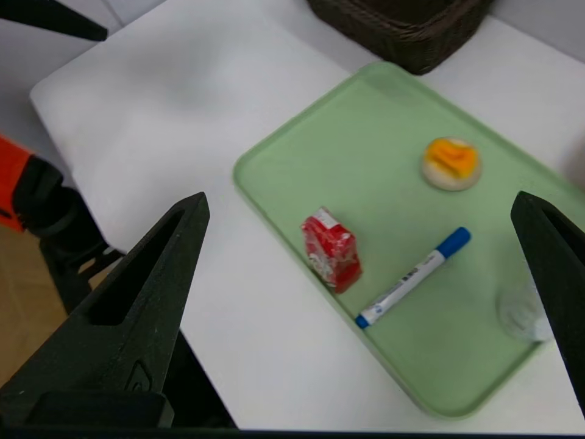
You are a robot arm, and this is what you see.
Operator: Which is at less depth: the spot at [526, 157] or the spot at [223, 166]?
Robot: The spot at [526, 157]
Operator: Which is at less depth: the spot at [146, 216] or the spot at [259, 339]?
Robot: The spot at [259, 339]
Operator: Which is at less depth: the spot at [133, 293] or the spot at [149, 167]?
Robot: The spot at [133, 293]
